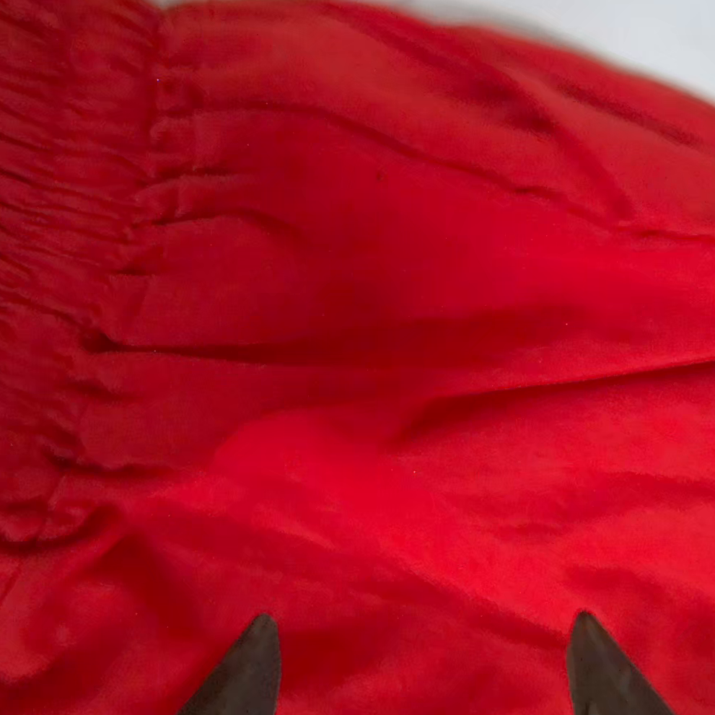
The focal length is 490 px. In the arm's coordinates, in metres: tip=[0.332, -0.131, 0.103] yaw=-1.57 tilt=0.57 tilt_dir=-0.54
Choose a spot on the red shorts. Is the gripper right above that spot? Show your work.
Red shorts: at (396, 336)
Spot straight below the gripper: (346, 523)
Offset right in the image ≈ 0.017 m
Offset up in the image ≈ 0.059 m
Image right, in the arm's axes = (cos(yaw), sin(yaw)) = (cos(-1.57), sin(-1.57)) = (0.001, -1.000)
Image up, in the arm's axes = (-sin(yaw), cos(yaw)) = (1.000, 0.001)
Move = offset right × image right + offset up × image up = 0.017 × (0.001, -1.000) + 0.059 × (1.000, 0.001) = (0.059, -0.017) m
Target = tip + move = (0.332, -0.131) + (0.059, -0.017) = (0.391, -0.148) m
Distance to move = √(0.059² + (-0.017)²) = 0.061 m
Lined up (within 0.02 m)? 0.061 ≥ 0.02, so no
